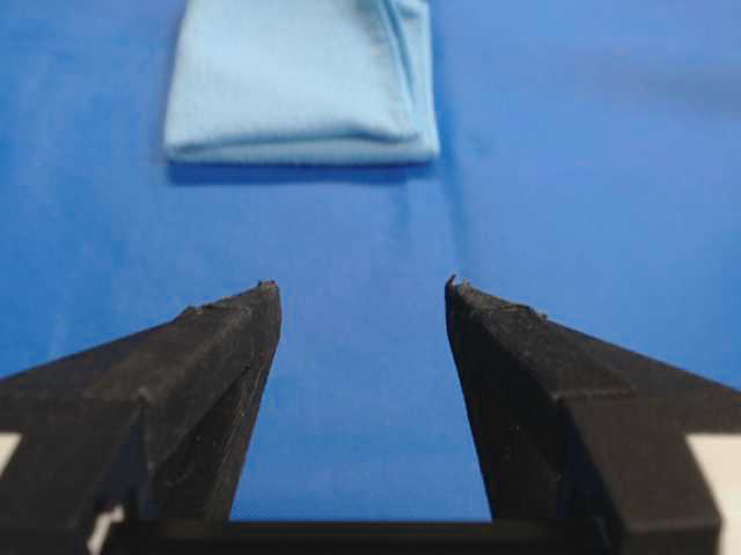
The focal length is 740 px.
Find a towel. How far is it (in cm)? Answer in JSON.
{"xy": [284, 81], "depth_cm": 42.0}
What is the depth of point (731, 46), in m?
0.48
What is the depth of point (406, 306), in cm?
35.0
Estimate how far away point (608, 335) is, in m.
0.34
